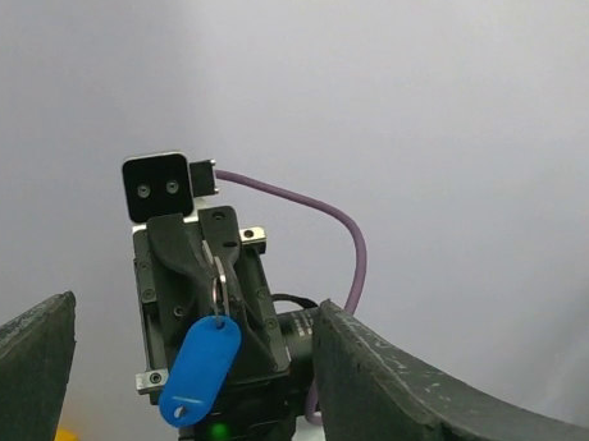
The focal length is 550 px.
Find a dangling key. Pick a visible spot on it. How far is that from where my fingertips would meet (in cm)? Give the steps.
Where the fingertips would meet: pixel (192, 308), depth ≈ 14.9 cm
Dangling key: pixel (214, 336), depth ≈ 20.6 cm
Ahead = object depth − fingertip depth = 20.6 − 14.9 = 5.7 cm
Right of the fingertips ≈ 0.6 cm
Down from the fingertips ≈ 1.7 cm
Distance = √(ahead² + right² + down²) = √(5.7² + 0.6² + 1.7²) = 6.0 cm
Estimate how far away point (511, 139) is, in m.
0.690
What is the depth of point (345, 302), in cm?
77.3
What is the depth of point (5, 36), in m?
0.782
